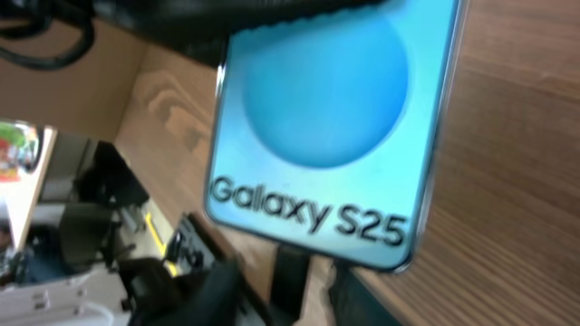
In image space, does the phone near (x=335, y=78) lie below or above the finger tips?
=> above
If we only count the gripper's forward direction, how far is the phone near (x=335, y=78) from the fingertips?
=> 1.4 cm
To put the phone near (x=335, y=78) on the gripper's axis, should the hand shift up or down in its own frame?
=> up
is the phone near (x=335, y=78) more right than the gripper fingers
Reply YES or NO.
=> YES
